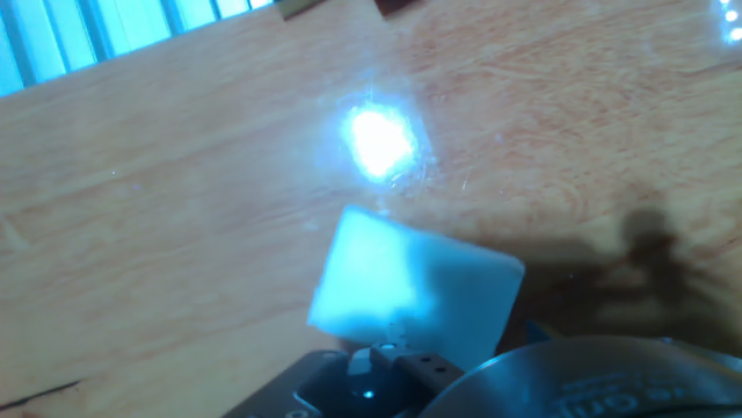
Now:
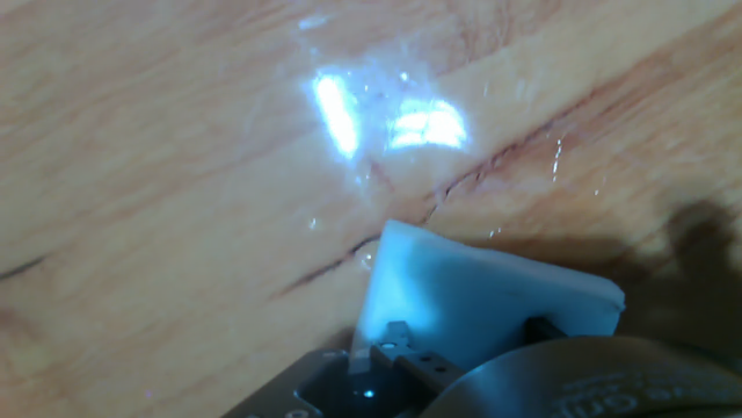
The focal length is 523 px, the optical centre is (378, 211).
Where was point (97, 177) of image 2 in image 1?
[128, 326]
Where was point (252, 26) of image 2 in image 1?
[261, 227]
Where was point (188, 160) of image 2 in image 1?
[200, 322]
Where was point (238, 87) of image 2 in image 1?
[245, 271]
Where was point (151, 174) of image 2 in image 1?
[170, 329]
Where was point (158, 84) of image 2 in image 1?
[184, 261]
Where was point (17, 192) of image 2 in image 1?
[65, 330]
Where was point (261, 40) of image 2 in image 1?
[267, 238]
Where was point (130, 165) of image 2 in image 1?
[155, 320]
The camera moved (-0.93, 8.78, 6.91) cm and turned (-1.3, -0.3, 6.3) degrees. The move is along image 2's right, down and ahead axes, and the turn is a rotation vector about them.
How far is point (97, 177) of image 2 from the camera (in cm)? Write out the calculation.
Match in image 1: (128, 326)
Lens distortion: small
Without the rotation = (128, 326) rotated by (1.3, 0.3, -6.3) degrees = (146, 340)
Shift in y = 340 - 177 = 163 px
Pixels from centre = 340 - 211 = 129 px
Depth = (focal length · move down - pixels from centre · move ahead) / shift = (523 · 8.78 - 129 · 6.91) / 163 = (4591.94 - 891.39) / 163 = 3700.55 / 163 = 22.7 cm
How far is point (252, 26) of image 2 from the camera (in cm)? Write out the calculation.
Match in image 1: (261, 227)
Lens distortion: small
Without the rotation = (261, 227) rotated by (1.3, 0.3, -6.3) degrees = (266, 228)
Shift in y = 228 - 26 = 202 px
Pixels from centre = 228 - 211 = 17 px
Depth = (focal length · move down - pixels from centre · move ahead) / shift = (523 · 8.78 - 17 · 6.91) / 202 = (4591.94 - 117.47) / 202 = 4474.47 / 202 = 22.2 cm
